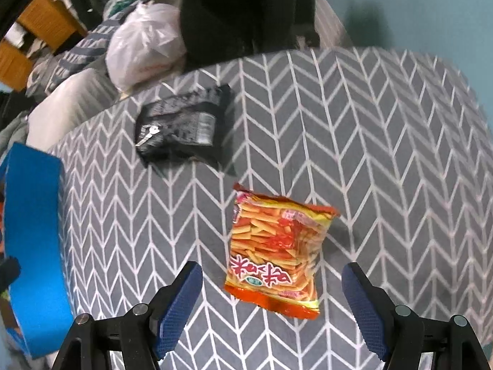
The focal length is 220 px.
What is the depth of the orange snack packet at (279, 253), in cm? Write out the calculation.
Real size ~ 6.2 cm
Endpoints: (229, 244), (316, 260)
Size in pixels = sqrt((316 - 229)**2 + (260 - 244)**2) = 88 px
Distance from the camera = focal length * real size / size in pixels = 220 * 6.2 / 88 = 15.5 cm
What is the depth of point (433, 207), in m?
0.17
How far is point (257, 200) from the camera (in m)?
0.15
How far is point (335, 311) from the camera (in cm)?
17.3
